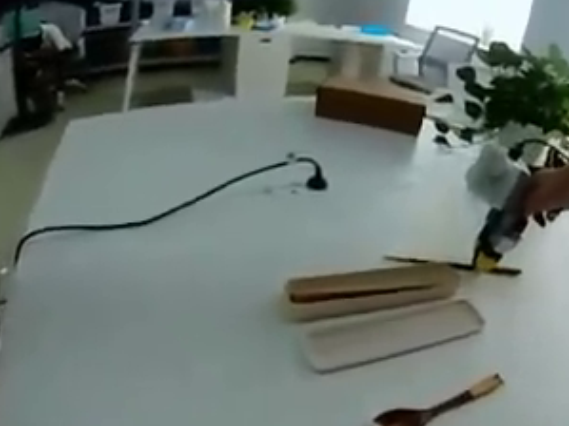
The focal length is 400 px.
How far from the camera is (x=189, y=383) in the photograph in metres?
0.384

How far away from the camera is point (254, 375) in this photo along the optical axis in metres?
0.396

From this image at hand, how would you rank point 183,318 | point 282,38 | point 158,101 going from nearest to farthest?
point 183,318, point 282,38, point 158,101

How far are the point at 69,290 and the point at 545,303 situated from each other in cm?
68.8

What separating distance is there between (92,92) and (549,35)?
4736mm

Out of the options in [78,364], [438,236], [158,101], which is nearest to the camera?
[78,364]

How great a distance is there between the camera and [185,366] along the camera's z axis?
1.321 feet

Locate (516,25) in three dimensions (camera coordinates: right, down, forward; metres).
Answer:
(1.832, -1.677, 2.729)

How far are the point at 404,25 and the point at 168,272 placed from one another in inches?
179.57

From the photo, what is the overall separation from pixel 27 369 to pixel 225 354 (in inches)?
9.76

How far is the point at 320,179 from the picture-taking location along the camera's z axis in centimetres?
75.3

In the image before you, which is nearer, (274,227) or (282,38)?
(274,227)

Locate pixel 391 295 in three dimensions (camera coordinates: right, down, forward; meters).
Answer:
(0.135, 0.105, 0.493)

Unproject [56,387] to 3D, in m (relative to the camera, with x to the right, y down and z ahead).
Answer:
(-0.263, 0.174, 0.364)

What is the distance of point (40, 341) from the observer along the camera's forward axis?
0.414 metres

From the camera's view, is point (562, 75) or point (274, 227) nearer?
point (274, 227)

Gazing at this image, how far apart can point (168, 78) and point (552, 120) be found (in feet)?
14.489

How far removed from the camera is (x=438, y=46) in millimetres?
3055

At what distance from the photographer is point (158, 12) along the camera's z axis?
495.3cm

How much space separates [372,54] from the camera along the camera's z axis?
11.200 feet

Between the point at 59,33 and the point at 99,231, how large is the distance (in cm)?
466.1

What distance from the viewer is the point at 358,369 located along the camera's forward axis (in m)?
0.403

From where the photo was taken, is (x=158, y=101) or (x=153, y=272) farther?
(x=158, y=101)
